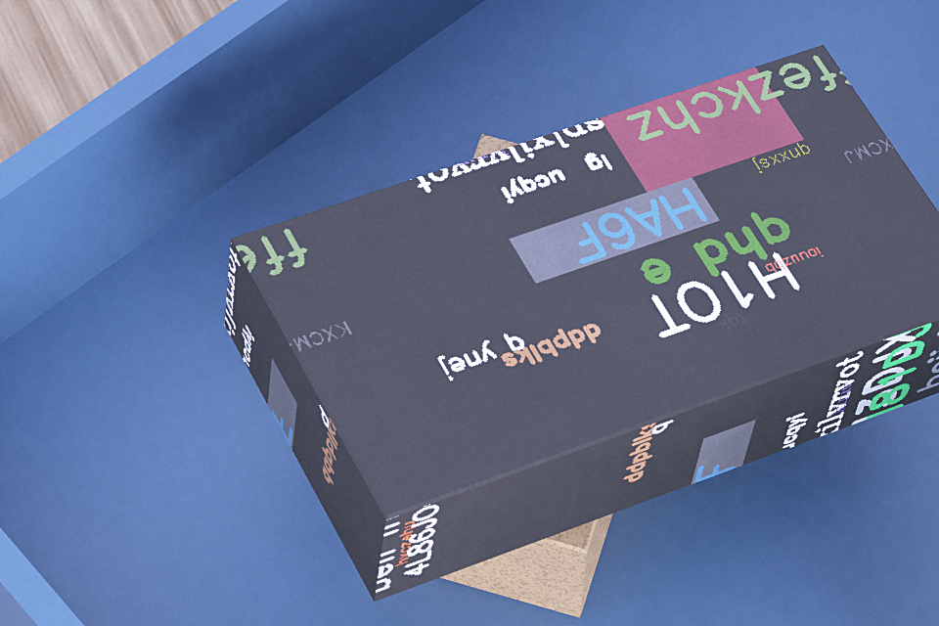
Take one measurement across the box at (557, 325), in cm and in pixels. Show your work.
Actual span ≈ 18.1 cm
Opposite edges: (280, 428), (923, 190)
Span in pixels = √((923 - 280)² + (428 - 190)²) = 686 px
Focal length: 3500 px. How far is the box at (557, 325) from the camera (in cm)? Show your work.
Depth = focal length · actual span / span in pixels = 3500 · 18.1 / 686 = 92.3 cm
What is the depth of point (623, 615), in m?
0.959
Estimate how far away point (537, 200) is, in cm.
91.2
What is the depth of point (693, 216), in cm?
91.4
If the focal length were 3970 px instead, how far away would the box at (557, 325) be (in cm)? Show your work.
Depth = focal length · actual span / span in pixels = 3970 · 18.1 / 686 = 104.7 cm
